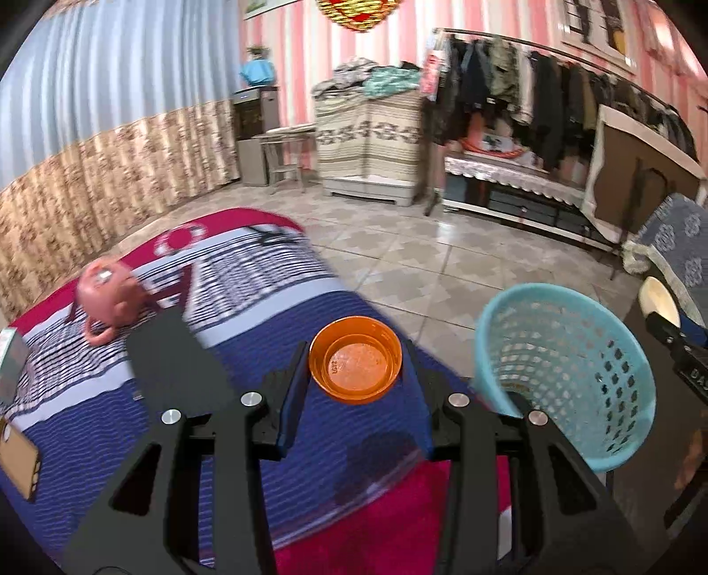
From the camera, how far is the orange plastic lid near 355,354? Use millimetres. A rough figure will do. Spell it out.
one hundred twelve millimetres
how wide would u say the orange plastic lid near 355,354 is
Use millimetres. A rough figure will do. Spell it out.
thirty-seven millimetres
